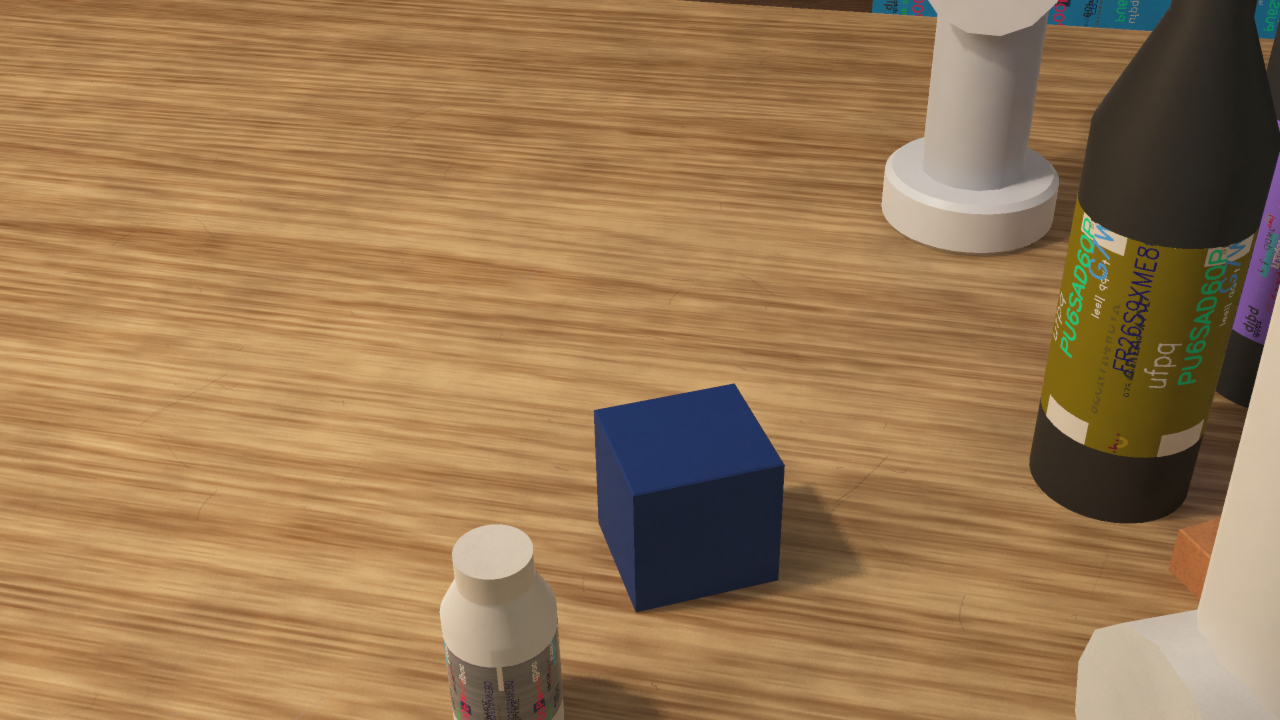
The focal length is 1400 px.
How far does the bottle at (501, 630) lie from the point of view of this shot?
Answer: 516 mm
How far is the box at (688, 496) from me, looking through this camera?
Answer: 591 mm
In terms of distance to the camera, which is greater: pixel (1220, 273) or pixel (674, 158)?
Answer: pixel (674, 158)
Distance of pixel (794, 321) from camera < 400 mm? Return a boolean.
Answer: false
Need the camera-distance difference: pixel (1023, 301) minus pixel (252, 507).
Answer: 143 mm
I'm checking: pixel (1207, 378) further than 260 mm from the camera? Return a boolean.
Answer: true
What is the distance between the camera and pixel (1070, 258)?
Answer: 626 mm
